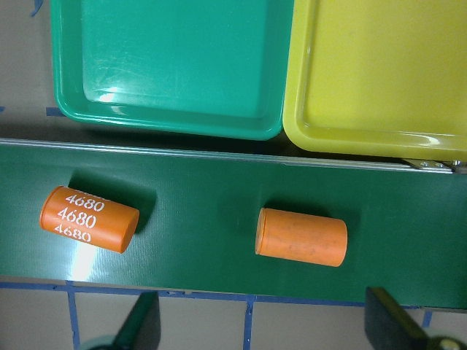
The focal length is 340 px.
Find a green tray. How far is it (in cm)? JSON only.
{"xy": [192, 67], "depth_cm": 37.2}
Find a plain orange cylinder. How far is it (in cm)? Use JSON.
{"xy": [287, 235], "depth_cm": 31.7}
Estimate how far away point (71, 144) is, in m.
0.336
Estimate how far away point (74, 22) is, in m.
0.358
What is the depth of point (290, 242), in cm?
31.7
